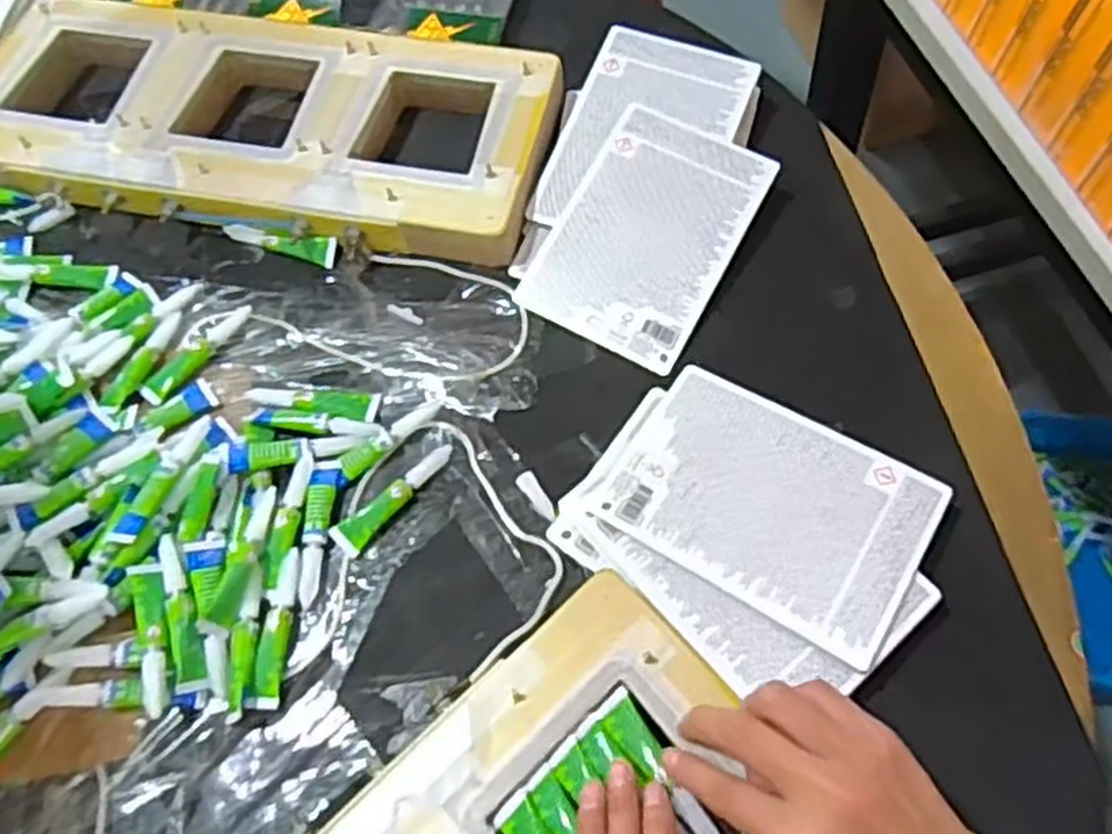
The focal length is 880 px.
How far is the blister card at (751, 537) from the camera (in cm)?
49.4
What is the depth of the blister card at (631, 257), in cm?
59.2
